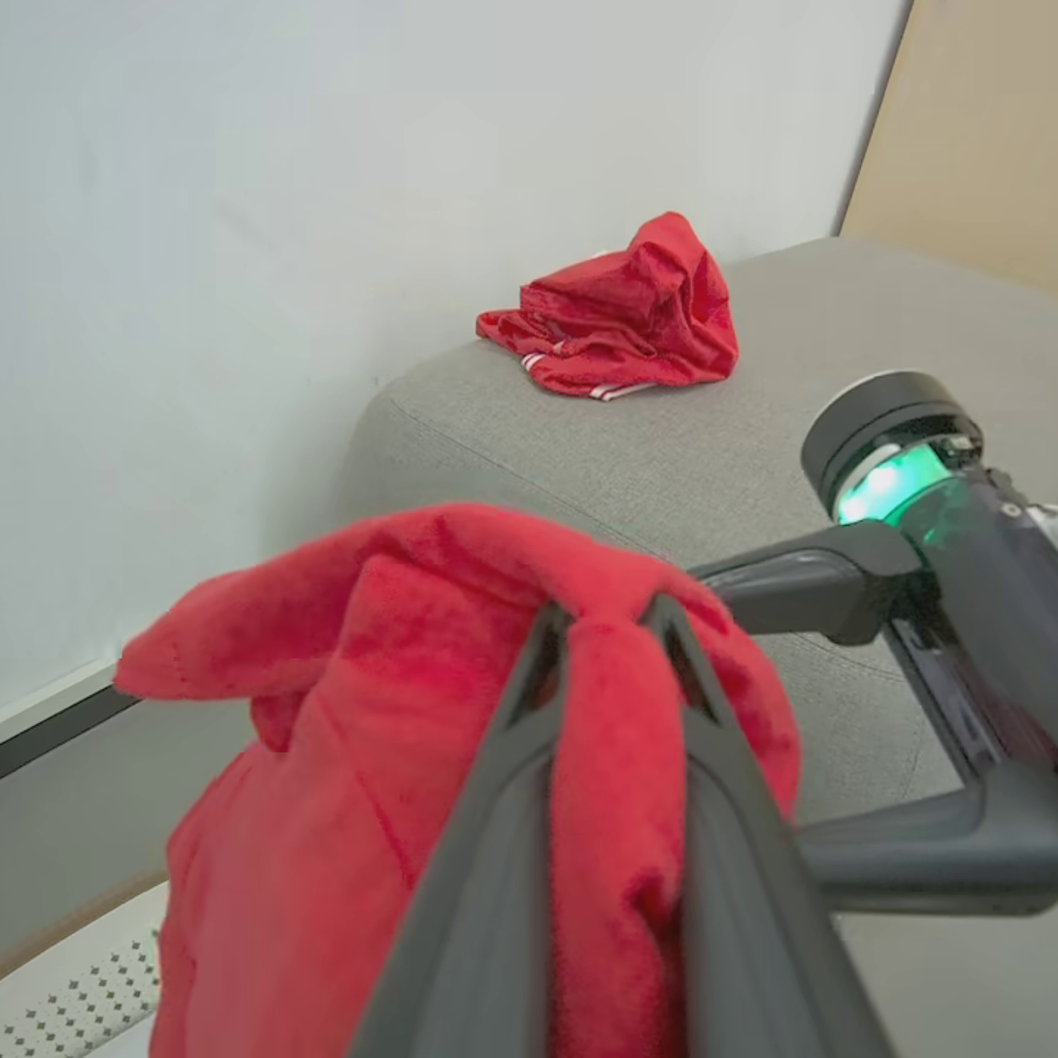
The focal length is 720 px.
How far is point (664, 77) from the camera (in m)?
0.924
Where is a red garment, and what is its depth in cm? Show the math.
Location: (622, 328)
Endpoints: (533, 379), (724, 280)
Apparent size = √((724 - 533)² + (379 - 280)²) = 215 px
Actual size ≈ 17.7 cm
Distance from the camera = focal length · actual size / apparent size = 720 · 17.7 / 215 = 59.3 cm
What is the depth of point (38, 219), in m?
0.474
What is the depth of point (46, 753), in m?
0.660
